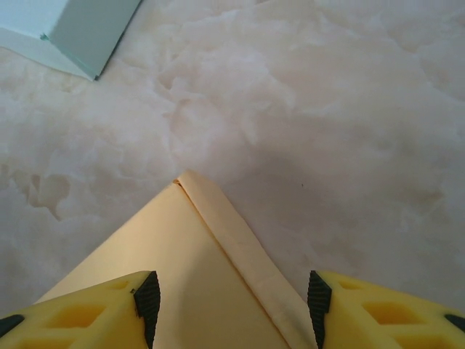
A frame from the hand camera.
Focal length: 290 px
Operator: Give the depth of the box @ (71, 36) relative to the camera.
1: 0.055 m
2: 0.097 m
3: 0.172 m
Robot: 3
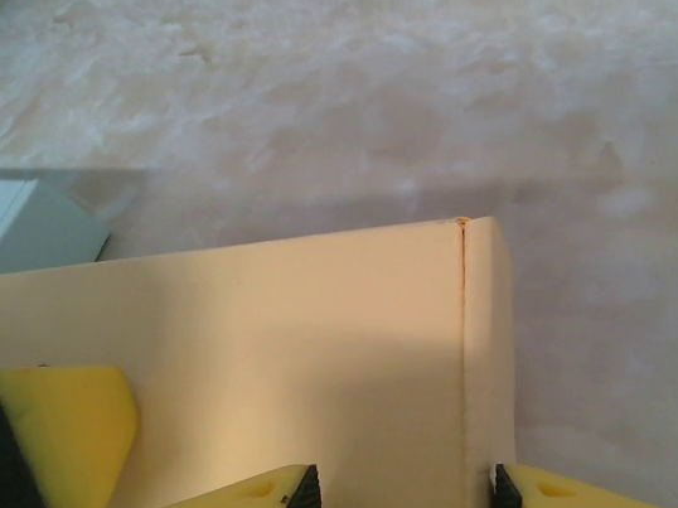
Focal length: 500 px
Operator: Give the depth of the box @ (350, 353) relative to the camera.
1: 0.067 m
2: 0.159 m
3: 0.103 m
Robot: 3
